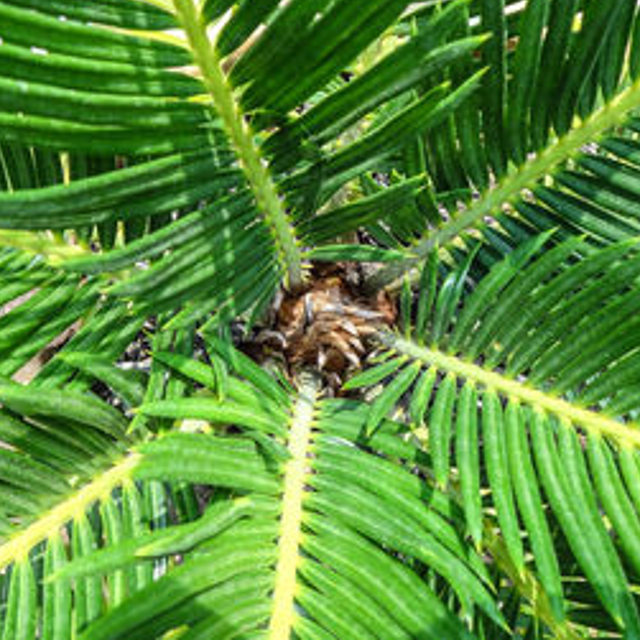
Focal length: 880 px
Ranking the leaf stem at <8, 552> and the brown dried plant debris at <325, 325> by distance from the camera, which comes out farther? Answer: the brown dried plant debris
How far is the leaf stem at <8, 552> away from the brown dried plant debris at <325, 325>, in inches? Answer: roughly 6.8in
